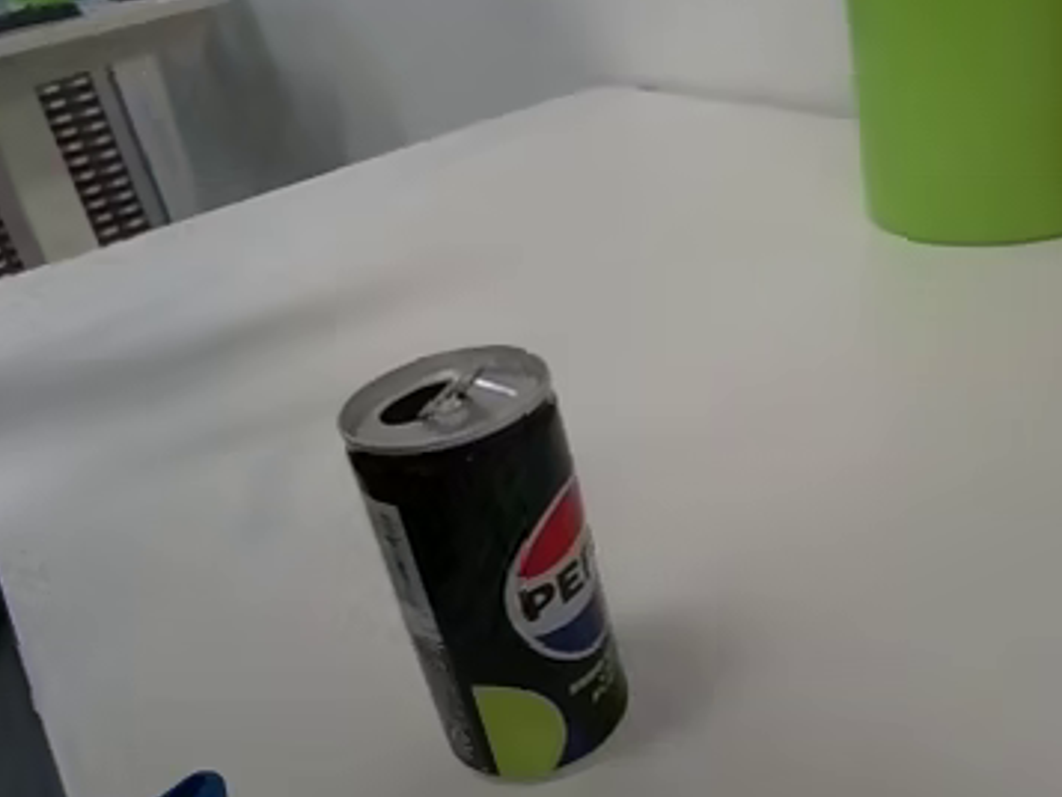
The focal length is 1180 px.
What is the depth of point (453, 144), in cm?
99.6
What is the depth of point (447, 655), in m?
0.290
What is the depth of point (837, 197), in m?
0.690
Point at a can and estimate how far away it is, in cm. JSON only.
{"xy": [492, 563], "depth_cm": 27.4}
